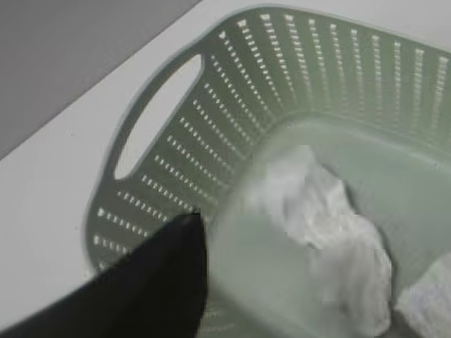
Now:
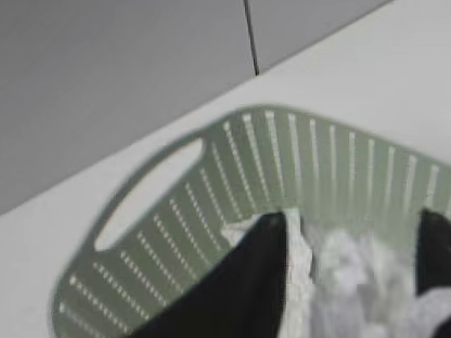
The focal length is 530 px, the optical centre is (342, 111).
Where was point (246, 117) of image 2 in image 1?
[242, 22]
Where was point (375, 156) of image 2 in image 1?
[381, 51]
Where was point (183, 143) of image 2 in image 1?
[182, 61]
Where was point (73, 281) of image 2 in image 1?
[101, 213]
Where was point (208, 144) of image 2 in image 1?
[208, 58]
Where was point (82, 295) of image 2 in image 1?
[114, 223]
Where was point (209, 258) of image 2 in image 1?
[230, 162]
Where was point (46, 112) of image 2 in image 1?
[39, 36]
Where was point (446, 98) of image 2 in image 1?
out of view
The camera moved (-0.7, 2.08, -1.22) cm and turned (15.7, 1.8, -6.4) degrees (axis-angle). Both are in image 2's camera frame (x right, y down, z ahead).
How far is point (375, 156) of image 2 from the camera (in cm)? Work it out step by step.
Same point in image 1: (381, 51)
Lens distortion: small
Without the rotation = (381, 51) rotated by (-15.7, -1.8, 6.4) degrees = (363, 201)
Disparity in y = 201 - 156 = 45 px
Pixels from centre = 201 - 111 = 90 px
Depth = (focal length * move down - pixels from centre * move ahead) / disparity = (530 * 2.08 - 90 * (-1.22)) / 45 = (1102.4 - (-109.8)) / 45 = 1212.2 / 45 = 26.9 cm
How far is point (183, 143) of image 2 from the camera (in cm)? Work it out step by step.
Same point in image 1: (182, 61)
Lens distortion: small
Without the rotation = (182, 61) rotated by (-15.7, -1.8, 6.4) degrees = (161, 188)
Disparity in y = 188 - 143 = 45 px
Pixels from centre = 188 - 111 = 77 px
Depth = (focal length * move down - pixels from centre * move ahead) / disparity = (530 * 2.08 - 77 * (-1.22)) / 45 = (1102.4 - (-93.94)) / 45 = 1196.34 / 45 = 26.6 cm
